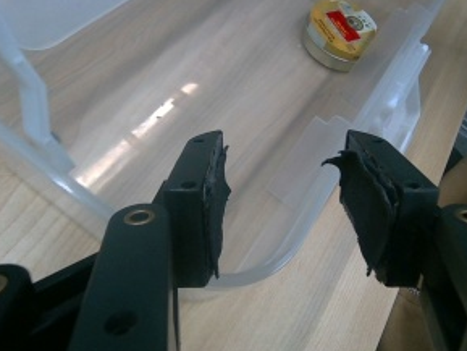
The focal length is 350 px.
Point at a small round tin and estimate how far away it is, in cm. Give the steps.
Location: (340, 31)
Edge pixels: (308, 21), (365, 48)
Apparent span = √((365 - 308)² + (48 - 21)²) = 63 px
True span ≈ 5.6 cm
Depth = focal length · true span / apparent span = 350 · 5.6 / 63 = 31.1 cm
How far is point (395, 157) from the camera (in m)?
0.091
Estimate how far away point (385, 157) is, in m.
0.090
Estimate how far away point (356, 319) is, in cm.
22.8
